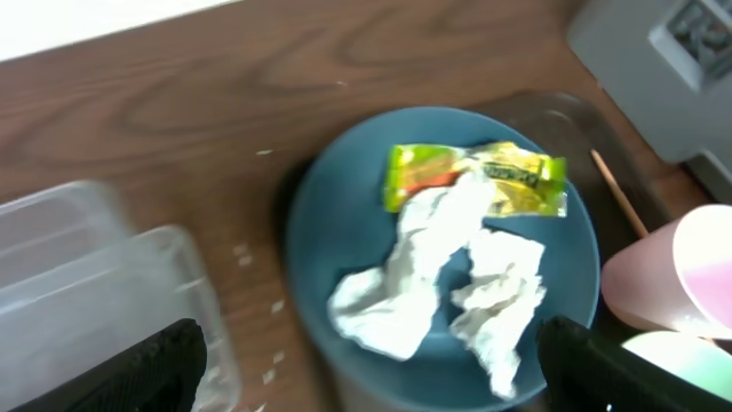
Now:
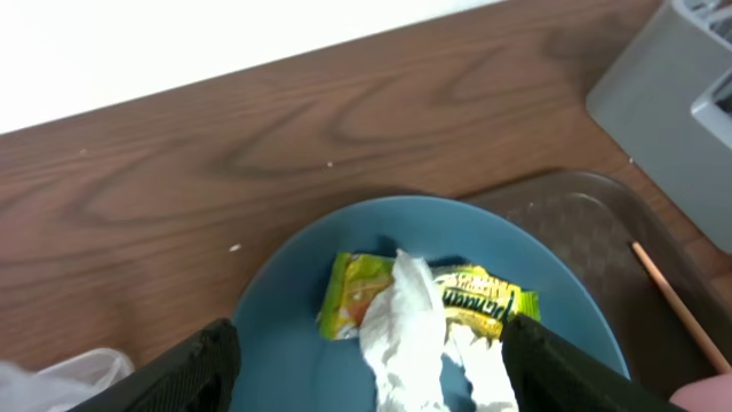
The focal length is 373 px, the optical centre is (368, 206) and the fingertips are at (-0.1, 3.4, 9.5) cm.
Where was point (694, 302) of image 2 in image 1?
[633, 195]
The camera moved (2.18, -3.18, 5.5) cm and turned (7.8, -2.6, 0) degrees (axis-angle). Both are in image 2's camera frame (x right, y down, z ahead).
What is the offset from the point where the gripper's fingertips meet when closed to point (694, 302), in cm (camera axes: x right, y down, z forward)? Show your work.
In image 1: (633, 195)
Lens distortion: small
With the camera's turn undone = (633, 195) rotated by (-7.8, 2.6, 0) degrees = (661, 246)
Shift in y = 246 − 302 = -56 px
Pixels from centre = 246 − 206 = 40 px
Depth = (focal length × move down − pixels from centre × move ahead) ÷ shift = (373 × (-3.18) − 40 × 5.5) ÷ (-56) = (-1186.14 − 220) ÷ (-56) = -1406.14 ÷ (-56) = 25.1 cm
Right of the camera ≈ 22.2 cm
Down from the camera ≈ 6.6 cm
Offset = (right, down, depth) − fingertips = (22.2, 6.6, 25.1) − (-0.1, 3.4, 9.5) = (22.3, 3.2, 15.6) cm
If I closed now, would that point be between the fingertips? no
